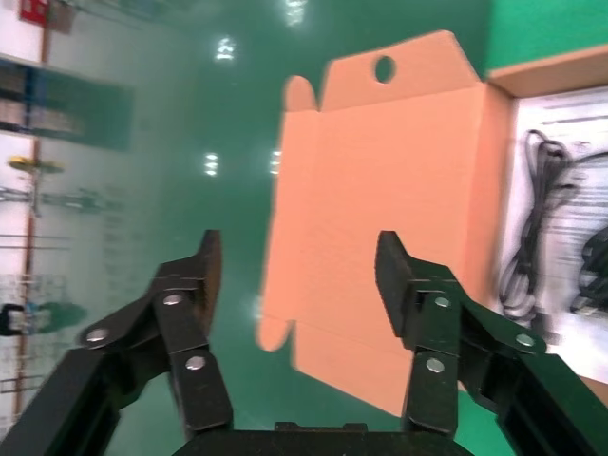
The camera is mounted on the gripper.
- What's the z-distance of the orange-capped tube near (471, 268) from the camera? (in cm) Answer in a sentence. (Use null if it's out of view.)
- null
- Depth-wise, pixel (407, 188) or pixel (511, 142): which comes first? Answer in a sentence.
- Between pixel (407, 188) and pixel (511, 142), the one closer to the camera is pixel (511, 142).
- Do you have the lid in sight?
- Yes.
